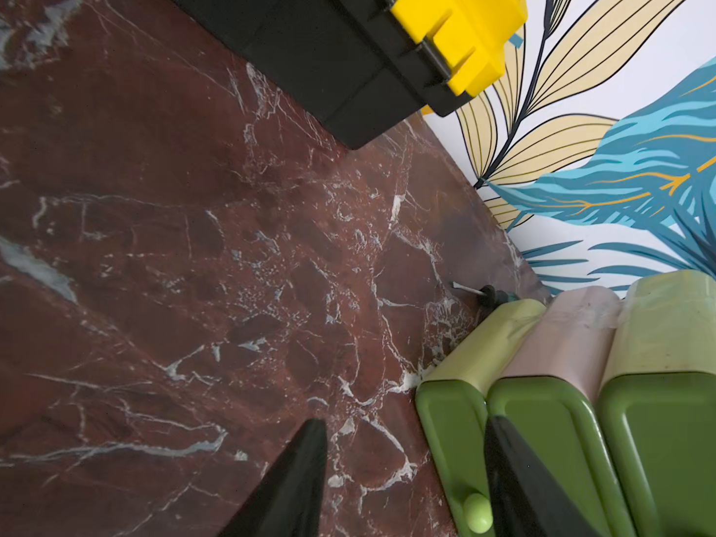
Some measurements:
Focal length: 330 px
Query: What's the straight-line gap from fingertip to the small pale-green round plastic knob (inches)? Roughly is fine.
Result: 9
